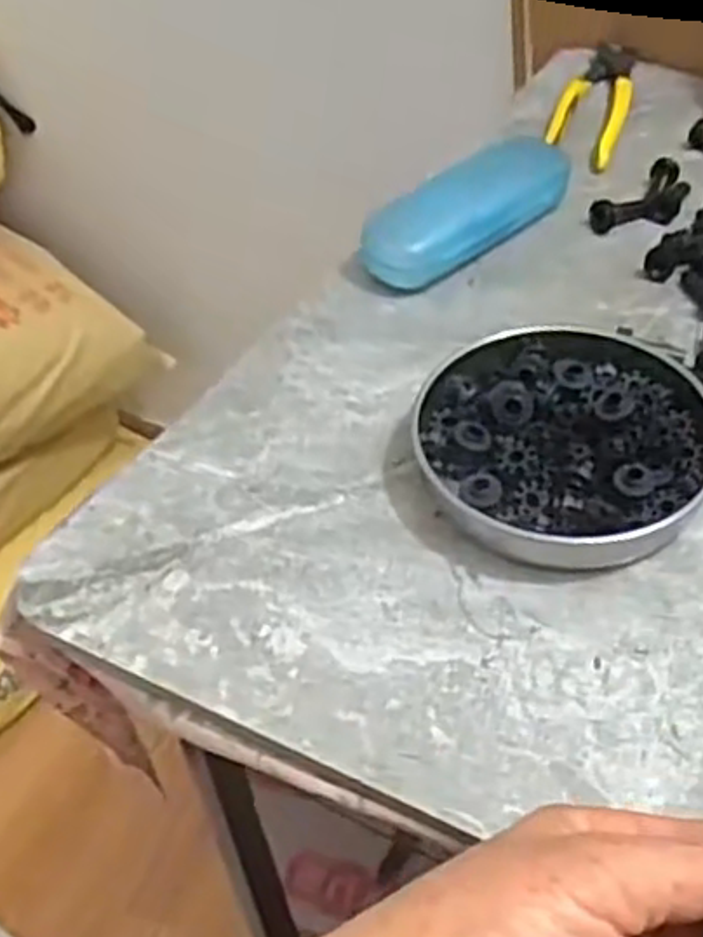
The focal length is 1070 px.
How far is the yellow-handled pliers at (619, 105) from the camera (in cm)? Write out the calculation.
Edges: (635, 60), (591, 168)
Physical size across the line of sight ≈ 7.9 cm
Apparent size = √((635 - 591)² + (168 - 60)²) = 117 px
Depth = focal length × physical size / apparent size = 1070 × 7.9 / 117 = 72.2 cm
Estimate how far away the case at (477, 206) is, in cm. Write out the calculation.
Edges: (366, 273), (565, 154)
Physical size across the line of sight ≈ 13.3 cm
Apparent size = √((565 - 366)² + (273 - 154)²) = 232 px
Depth = focal length × physical size / apparent size = 1070 × 13.3 / 232 = 61.3 cm
